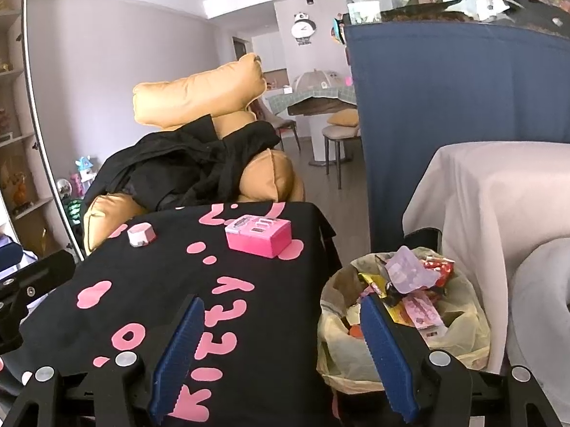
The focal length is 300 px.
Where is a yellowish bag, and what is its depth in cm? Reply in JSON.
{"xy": [344, 363], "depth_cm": 31.9}
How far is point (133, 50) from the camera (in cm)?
257.0
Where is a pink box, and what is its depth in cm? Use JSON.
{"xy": [250, 234], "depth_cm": 54.0}
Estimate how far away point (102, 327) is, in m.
0.396
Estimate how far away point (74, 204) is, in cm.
184.8
